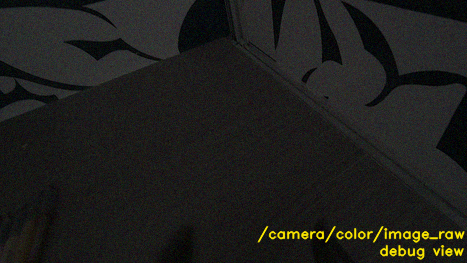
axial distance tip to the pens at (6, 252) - 8.1 centimetres
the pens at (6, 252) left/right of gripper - left
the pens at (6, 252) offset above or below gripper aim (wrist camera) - down by 13.7 centimetres
